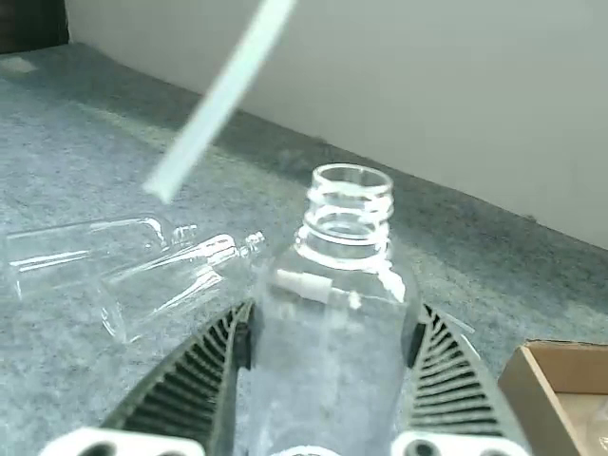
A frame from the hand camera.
(1) Could you estimate how far the open bottle at <350, 204> is from the camera (centimetres)? Digits only.
Solution: 9
(2) Checking: how far is the open bottle at <350, 204> from the spot at <77, 304> (centimetres)? Digits only.
Solution: 23
(3) How far is the spot at <176, 384> from where the picture was taken (centimetres)? Digits only.
Solution: 9
(4) What is the distance between the camera and the spot at <413, 217> (centimetres)? Digits only.
Solution: 41
(5) I want to know how far the spot at <575, 404> is from the camera. I need it in centimetres. Digits only.
Solution: 26
(6) I want to know how far the spot at <77, 304> is from the camera. I need it in centimetres. Digits only.
Solution: 26
